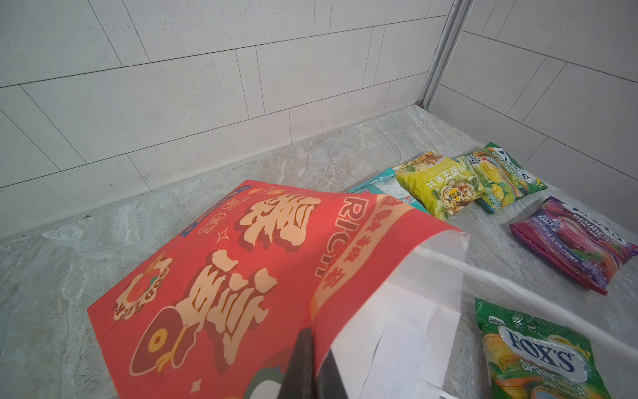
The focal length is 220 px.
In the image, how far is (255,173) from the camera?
0.467 metres

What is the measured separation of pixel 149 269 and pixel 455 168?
1.690 feet

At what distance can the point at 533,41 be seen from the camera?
1.630 ft

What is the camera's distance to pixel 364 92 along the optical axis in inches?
22.55

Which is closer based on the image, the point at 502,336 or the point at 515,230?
the point at 502,336

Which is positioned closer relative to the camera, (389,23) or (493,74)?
(389,23)

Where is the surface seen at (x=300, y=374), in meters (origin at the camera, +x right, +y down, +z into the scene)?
(-0.003, 0.047, 0.067)

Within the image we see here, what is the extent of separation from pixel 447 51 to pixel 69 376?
37.08 inches

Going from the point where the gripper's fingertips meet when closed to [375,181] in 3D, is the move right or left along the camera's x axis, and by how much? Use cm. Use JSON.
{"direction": "right", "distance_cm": 12.7}

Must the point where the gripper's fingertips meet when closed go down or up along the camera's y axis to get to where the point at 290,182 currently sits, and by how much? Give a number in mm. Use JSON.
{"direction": "up", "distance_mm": 97}

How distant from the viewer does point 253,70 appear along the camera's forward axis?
1.390 ft

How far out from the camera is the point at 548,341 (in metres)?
0.281

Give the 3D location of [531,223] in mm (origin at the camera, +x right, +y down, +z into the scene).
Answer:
(383, 27, 386)

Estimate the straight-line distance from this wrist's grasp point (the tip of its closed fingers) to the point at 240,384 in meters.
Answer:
0.044

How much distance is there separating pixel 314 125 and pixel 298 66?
13.4 cm

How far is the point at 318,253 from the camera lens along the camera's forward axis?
13.3cm

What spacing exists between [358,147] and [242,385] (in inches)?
19.32

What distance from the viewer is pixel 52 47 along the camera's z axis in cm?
29.5

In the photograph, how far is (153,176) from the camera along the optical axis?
0.446 meters

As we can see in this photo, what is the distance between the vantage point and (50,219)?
38.9 centimetres

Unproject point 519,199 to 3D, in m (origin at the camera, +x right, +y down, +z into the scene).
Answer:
(0.411, -0.014, 0.437)

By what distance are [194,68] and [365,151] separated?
0.365 metres

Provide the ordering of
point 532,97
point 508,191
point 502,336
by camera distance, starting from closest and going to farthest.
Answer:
point 502,336 → point 508,191 → point 532,97

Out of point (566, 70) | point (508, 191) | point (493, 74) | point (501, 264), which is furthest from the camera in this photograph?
point (493, 74)

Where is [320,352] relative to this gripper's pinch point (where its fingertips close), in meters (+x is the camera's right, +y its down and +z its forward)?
(0.003, -0.004, -0.019)

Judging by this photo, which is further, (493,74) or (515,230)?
(493,74)

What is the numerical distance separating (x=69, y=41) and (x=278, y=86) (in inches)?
12.04
